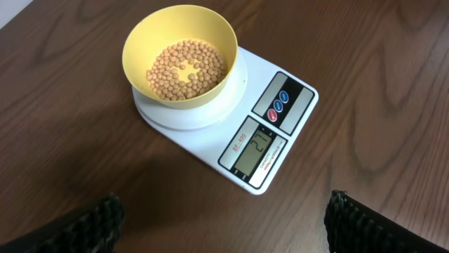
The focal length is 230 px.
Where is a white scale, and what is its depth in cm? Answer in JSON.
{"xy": [237, 132], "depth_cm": 26.3}
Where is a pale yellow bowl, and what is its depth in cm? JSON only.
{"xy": [179, 23], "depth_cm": 26.7}
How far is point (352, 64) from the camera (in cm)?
31.5
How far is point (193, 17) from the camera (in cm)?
26.1
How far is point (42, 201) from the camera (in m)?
0.27
